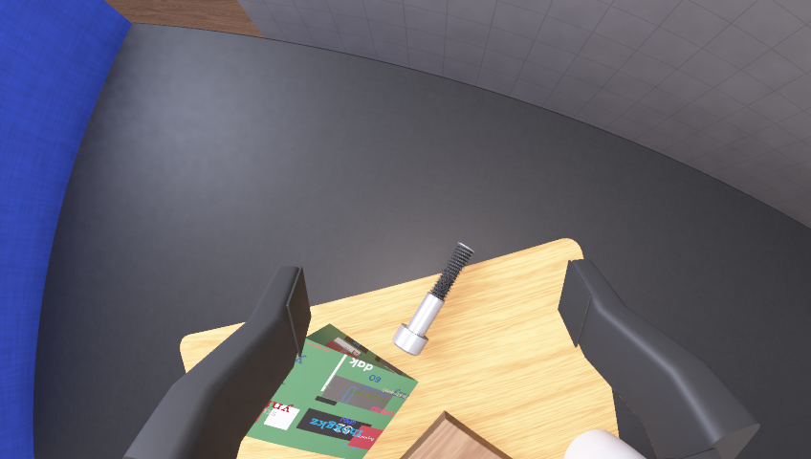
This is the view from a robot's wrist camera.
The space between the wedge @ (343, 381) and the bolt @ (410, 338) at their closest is 1.9 cm.
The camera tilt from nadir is 6 deg.
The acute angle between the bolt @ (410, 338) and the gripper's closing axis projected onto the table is 58 deg.
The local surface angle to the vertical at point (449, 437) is 90 deg.
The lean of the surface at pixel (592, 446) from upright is 3 deg.
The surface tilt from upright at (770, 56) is 0 deg.
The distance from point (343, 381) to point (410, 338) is 5.8 cm.
